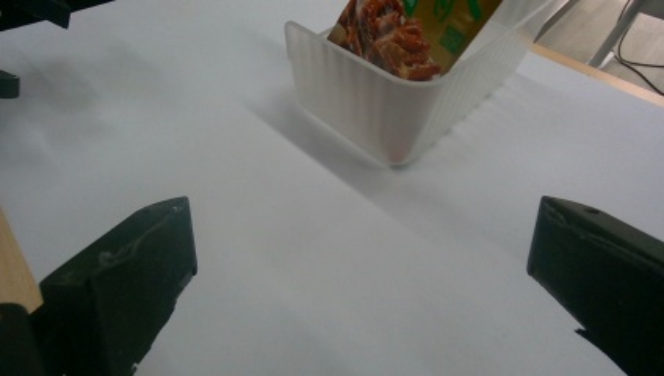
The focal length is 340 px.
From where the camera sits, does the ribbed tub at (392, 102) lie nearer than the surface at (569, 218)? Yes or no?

no

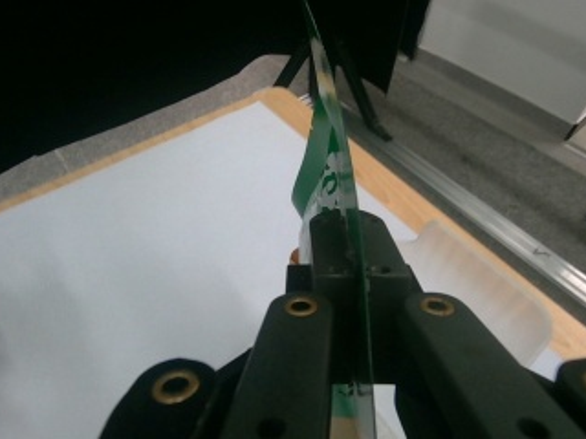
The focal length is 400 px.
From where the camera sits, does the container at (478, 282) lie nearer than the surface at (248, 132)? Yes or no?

yes

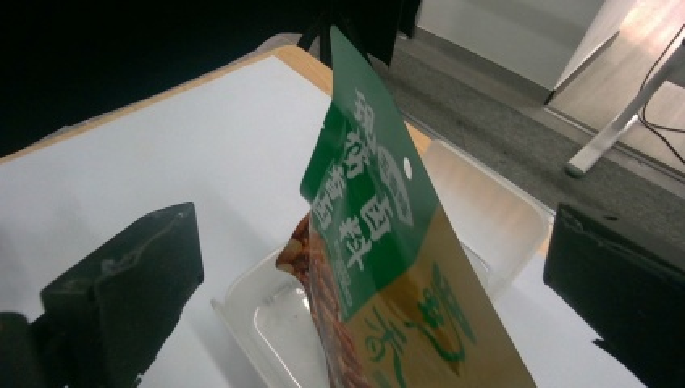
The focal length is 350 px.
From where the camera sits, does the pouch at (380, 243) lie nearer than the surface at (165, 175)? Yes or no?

yes

